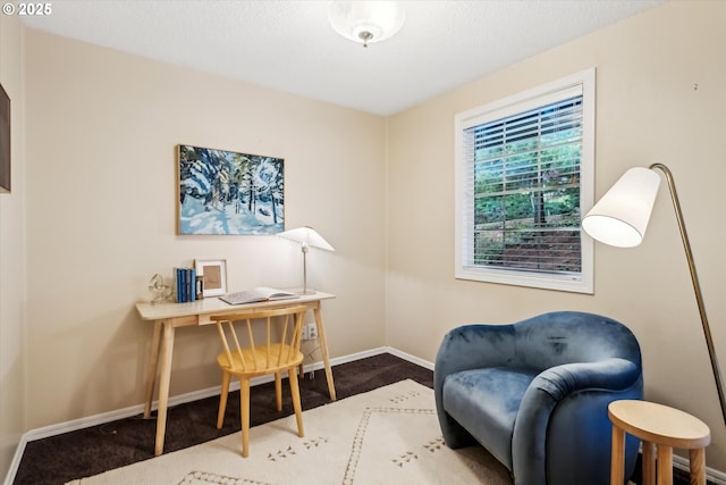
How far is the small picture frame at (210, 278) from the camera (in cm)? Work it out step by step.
Edges: (210, 259), (210, 296)
Actual size ≈ 27.3 cm
Size in pixels = 296 − 259 = 37 px
Focal length ≈ 370 px
Depth = focal length × actual size ÷ size in pixels = 370 × 27.3 ÷ 37 = 273.0 cm
